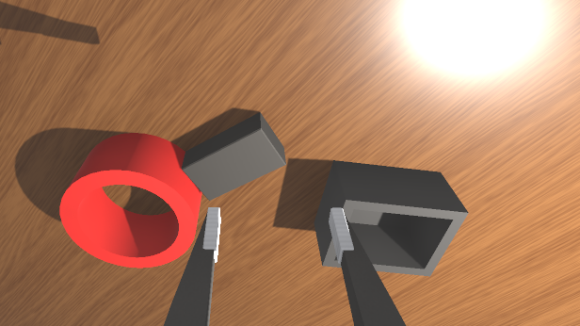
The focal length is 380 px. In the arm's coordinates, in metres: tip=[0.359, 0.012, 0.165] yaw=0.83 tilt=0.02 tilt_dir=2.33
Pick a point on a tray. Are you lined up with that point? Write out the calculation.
Tray: pixel (391, 231)
Where the gripper would land: (264, 80)
Offset right in the picture ≈ 0.116 m
Offset up in the picture ≈ -0.143 m
Picture right, in the arm's axes = (cos(yaw), sin(yaw)) = (cos(0.83), sin(0.83)) = (0.675, 0.738)
Picture up, in the arm's axes = (-sin(yaw), cos(yaw)) = (-0.738, 0.675)
Move = offset right × picture right + offset up × picture up = 0.116 × (0.675, 0.738) + (-0.143) × (-0.738, 0.675) = (0.184, -0.011) m
New position = tip + move = (0.359, 0.012) + (0.184, -0.011) = (0.543, 0.001) m
Length of the move = √(0.184² + (-0.011)²) = 0.184 m
Lined up (within 0.02 m)? 0.184 ≥ 0.02, so no
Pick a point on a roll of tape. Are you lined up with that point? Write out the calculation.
Roll of tape: pixel (123, 226)
Where the gripper would land: (264, 80)
Offset right in the picture ≈ -0.120 m
Offset up in the picture ≈ -0.128 m
Picture right, in the arm's axes = (cos(yaw), sin(yaw)) = (cos(0.83), sin(0.83)) = (0.675, 0.738)
Picture up, in the arm's axes = (-sin(yaw), cos(yaw)) = (-0.738, 0.675)
Move = offset right × picture right + offset up × picture up = -0.120 × (0.675, 0.738) + (-0.128) × (-0.738, 0.675) = (0.013, -0.175) m
New position = tip + move = (0.359, 0.012) + (0.013, -0.175) = (0.372, -0.163) m
Length of the move = √(0.013² + (-0.175)²) = 0.175 m
Lined up (within 0.02 m)? 0.175 ≥ 0.02, so no
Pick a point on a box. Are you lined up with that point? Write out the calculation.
Box: pixel (234, 157)
Where the gripper would land: (264, 80)
Offset right in the picture ≈ -0.021 m
Offset up in the picture ≈ -0.051 m
Picture right, in the arm's axes = (cos(yaw), sin(yaw)) = (cos(0.83), sin(0.83)) = (0.675, 0.738)
Picture up, in the arm's axes = (-sin(yaw), cos(yaw)) = (-0.738, 0.675)
Move = offset right × picture right + offset up × picture up = -0.021 × (0.675, 0.738) + (-0.051) × (-0.738, 0.675) = (0.023, -0.050) m
New position = tip + move = (0.359, 0.012) + (0.023, -0.050) = (0.382, -0.038) m
Length of the move = √(0.023² + (-0.050)²) = 0.055 m
Lined up (within 0.02 m)? 0.055 ≥ 0.02, so no
